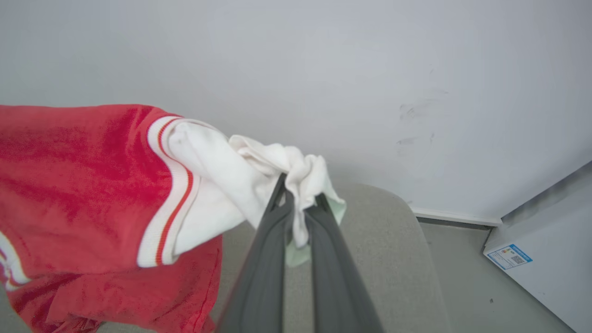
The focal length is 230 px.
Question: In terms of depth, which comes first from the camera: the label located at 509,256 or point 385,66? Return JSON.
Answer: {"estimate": "point 385,66"}

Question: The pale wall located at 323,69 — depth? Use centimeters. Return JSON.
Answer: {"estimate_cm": 45.6}

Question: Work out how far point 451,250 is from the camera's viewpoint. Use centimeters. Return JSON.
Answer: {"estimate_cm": 80.2}

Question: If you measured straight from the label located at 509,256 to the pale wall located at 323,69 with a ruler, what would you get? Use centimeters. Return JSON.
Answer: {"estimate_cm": 86.1}

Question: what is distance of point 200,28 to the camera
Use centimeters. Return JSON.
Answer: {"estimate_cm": 41.3}

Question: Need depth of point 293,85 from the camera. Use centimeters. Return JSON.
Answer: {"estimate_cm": 48.5}

